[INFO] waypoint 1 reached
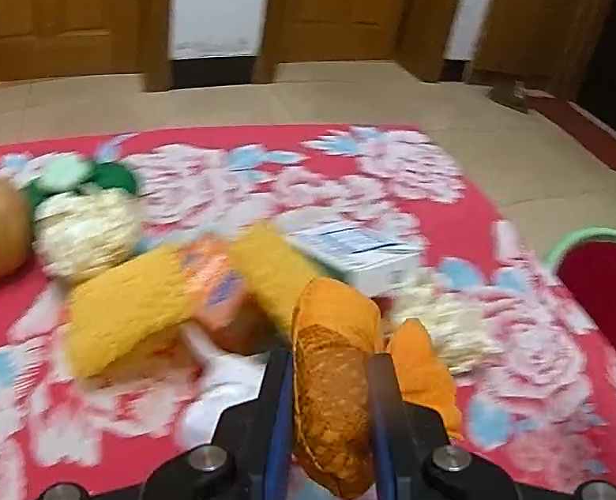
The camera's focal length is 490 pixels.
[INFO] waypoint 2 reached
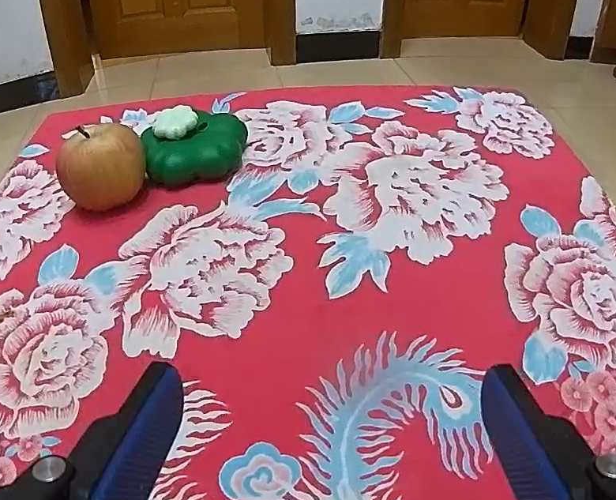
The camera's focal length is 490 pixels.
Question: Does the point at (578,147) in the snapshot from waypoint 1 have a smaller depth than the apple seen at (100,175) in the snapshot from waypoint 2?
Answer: Nope

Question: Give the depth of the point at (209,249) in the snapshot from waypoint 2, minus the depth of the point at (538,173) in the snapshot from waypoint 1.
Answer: -55.5 inches

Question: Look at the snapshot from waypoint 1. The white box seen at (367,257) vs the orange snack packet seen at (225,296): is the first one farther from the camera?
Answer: Yep

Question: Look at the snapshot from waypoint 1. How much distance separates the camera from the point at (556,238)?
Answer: 55.3 inches

